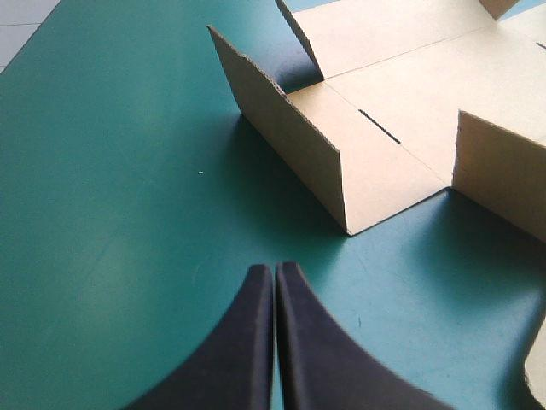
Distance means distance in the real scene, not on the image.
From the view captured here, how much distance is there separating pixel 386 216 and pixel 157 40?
35.6 cm

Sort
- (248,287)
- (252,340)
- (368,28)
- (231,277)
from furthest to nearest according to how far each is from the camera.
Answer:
(368,28)
(231,277)
(248,287)
(252,340)

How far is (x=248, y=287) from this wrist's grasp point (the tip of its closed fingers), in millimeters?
22

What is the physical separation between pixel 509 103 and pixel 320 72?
7.58 inches

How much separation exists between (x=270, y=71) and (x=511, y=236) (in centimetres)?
28.7

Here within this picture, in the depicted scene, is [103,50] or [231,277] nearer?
[231,277]

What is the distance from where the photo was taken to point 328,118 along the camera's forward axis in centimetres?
41.3

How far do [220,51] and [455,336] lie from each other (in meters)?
0.283

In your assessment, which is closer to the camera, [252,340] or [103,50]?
[252,340]

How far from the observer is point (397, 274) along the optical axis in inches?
11.66

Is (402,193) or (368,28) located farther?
(368,28)

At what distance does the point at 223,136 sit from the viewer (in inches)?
15.59

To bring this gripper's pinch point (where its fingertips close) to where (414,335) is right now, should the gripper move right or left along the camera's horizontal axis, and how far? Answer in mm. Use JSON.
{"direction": "right", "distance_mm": 89}

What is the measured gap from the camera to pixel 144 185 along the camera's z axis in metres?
0.353

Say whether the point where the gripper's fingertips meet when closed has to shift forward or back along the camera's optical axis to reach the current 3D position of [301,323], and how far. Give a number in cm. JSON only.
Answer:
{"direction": "back", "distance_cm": 3.6}

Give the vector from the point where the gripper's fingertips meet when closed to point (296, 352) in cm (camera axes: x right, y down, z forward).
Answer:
(0.3, -0.2, -4.5)

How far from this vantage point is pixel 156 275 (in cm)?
29.5

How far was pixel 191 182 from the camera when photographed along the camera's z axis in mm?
355

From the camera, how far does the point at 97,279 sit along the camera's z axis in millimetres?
293

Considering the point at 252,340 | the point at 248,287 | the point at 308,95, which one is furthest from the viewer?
the point at 308,95

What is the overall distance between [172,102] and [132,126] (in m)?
0.051

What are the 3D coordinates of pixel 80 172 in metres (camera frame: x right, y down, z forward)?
(-0.161, -0.009, 0.363)

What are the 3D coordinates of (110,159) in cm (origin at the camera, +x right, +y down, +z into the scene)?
(-14.0, -2.2, 37.5)

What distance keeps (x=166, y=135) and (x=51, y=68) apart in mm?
185

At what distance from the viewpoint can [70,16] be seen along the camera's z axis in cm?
55.7

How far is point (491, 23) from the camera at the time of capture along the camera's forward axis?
54.2cm

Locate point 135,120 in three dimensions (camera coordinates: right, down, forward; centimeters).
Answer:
(-13.1, -6.2, 41.2)
